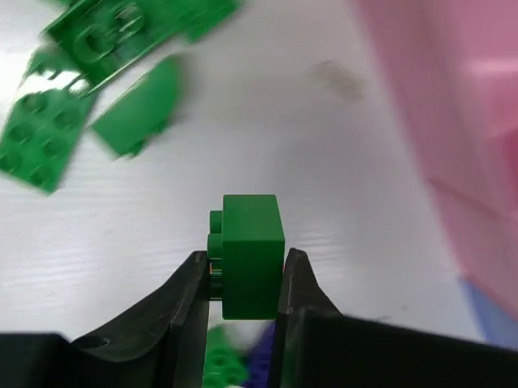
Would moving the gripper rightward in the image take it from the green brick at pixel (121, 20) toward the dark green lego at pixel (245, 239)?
Yes
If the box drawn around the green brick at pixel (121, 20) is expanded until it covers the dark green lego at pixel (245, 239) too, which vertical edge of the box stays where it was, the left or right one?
Left
